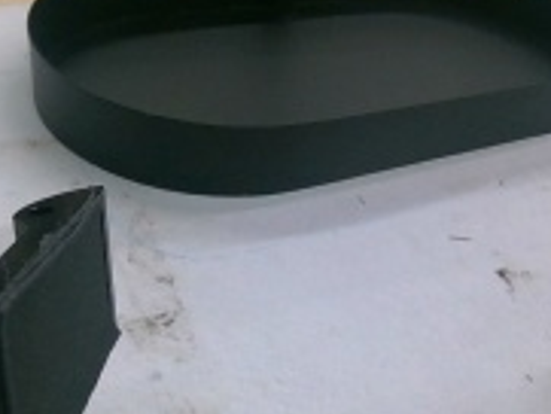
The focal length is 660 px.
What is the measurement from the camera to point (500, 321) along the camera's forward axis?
211 mm

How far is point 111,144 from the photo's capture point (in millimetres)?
236

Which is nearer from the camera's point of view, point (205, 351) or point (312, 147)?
point (205, 351)

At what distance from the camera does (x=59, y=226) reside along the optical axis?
0.287 ft

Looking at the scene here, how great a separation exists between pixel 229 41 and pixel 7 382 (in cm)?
28.8

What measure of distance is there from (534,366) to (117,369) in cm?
12.3

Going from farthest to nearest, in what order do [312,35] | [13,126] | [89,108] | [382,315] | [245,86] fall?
[312,35] → [245,86] → [13,126] → [89,108] → [382,315]

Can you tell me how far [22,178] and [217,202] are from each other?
7.0 cm

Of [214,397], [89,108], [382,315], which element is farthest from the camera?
[89,108]

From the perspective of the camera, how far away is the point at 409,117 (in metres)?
0.254

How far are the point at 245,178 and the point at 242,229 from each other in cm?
2.0

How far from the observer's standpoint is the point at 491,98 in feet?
0.894

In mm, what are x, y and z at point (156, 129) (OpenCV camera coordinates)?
(-40, -26, 226)

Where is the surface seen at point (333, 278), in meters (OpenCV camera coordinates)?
(0.019, 0.024, 0.216)

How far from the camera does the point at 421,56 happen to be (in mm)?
357

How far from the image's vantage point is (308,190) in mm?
252

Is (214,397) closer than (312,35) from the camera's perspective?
Yes

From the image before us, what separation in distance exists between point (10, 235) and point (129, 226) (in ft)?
0.123

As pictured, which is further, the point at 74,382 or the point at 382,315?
the point at 382,315

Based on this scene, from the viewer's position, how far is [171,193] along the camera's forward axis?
0.788 ft

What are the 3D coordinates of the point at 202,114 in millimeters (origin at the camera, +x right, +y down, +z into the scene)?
(-31, -39, 281)

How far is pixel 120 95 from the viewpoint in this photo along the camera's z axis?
282 mm

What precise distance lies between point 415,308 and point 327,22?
8.39 inches
